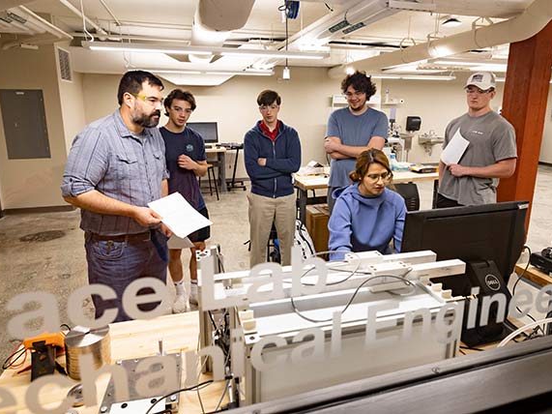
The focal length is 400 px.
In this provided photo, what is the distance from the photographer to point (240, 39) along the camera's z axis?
21.5ft

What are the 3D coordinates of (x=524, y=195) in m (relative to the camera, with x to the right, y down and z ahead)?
(2.19, -0.10, 3.47)

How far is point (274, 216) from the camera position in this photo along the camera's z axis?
3028 mm

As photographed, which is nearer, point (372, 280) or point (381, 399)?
point (381, 399)

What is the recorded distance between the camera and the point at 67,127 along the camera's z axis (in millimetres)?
5730

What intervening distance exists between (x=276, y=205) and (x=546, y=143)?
963cm

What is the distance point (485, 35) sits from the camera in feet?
12.8

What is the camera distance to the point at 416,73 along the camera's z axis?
8358 millimetres

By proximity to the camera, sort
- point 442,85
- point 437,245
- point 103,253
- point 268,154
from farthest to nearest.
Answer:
point 442,85, point 268,154, point 103,253, point 437,245

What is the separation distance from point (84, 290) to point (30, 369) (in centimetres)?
52

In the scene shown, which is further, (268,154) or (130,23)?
(130,23)

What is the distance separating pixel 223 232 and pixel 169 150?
219 cm

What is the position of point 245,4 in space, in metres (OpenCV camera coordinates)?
(-0.23, -1.49, 2.90)

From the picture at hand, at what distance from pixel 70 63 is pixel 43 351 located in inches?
242

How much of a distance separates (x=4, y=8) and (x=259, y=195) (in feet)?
6.86

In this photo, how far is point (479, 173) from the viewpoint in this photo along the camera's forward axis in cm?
239

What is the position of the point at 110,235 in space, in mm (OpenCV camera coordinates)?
(-694, 120, 1669)

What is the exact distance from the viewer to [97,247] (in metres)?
1.68

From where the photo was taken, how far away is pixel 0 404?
0.61 m

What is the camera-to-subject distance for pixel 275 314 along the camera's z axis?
74cm

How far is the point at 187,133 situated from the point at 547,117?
1018 centimetres

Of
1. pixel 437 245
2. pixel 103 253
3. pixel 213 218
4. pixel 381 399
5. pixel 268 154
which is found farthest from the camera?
pixel 213 218

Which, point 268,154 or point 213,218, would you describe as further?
point 213,218
